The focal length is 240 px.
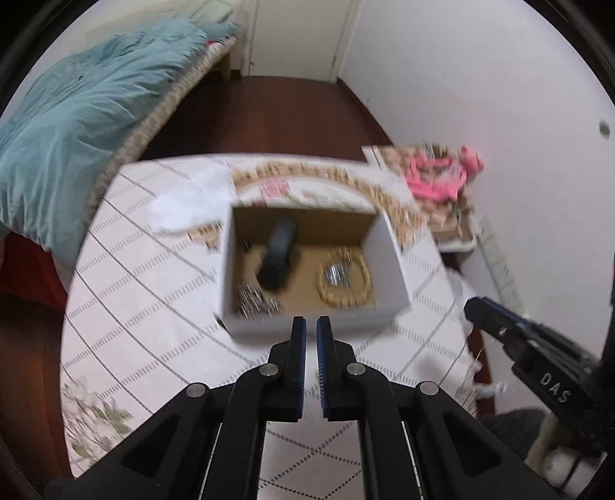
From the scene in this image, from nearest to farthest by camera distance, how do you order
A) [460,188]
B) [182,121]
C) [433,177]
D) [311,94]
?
1. [460,188]
2. [433,177]
3. [182,121]
4. [311,94]

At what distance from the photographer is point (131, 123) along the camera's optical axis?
0.34 meters

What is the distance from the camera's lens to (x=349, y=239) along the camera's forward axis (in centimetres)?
30.1

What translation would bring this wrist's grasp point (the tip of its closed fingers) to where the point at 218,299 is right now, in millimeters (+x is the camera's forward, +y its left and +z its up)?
(48, 72, 5)

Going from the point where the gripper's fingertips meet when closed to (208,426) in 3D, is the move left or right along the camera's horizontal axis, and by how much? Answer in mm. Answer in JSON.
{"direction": "left", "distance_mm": 28}

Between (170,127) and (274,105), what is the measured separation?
2.324 feet

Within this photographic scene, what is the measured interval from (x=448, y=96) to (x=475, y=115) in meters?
0.19

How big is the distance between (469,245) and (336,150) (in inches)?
33.29

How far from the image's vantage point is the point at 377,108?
1314 millimetres

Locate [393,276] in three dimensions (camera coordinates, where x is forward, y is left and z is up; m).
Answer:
(0.243, -0.091, -0.016)

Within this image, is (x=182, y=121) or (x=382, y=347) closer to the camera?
(x=382, y=347)

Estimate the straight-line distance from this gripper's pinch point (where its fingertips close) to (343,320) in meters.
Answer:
0.09

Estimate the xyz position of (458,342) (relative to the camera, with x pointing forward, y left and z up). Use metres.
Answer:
(0.275, -0.215, -0.116)

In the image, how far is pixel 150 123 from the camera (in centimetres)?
42.5

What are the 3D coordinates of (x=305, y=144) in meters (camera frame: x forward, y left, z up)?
(1.166, 0.018, 0.631)

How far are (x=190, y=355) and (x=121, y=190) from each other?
299mm

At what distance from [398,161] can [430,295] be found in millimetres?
719

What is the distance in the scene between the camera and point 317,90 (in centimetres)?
165.4

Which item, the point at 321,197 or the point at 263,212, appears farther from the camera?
the point at 321,197

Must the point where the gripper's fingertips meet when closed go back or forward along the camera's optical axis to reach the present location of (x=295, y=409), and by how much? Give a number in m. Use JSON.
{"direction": "back", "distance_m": 0.073}

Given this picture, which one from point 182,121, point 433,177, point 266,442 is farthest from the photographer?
point 182,121

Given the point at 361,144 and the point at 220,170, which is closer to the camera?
the point at 220,170

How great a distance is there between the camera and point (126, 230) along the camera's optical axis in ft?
0.85

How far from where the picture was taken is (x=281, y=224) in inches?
9.63

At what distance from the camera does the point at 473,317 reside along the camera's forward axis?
0.14 m

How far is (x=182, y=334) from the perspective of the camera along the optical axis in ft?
0.72

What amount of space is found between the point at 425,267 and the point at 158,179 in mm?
447
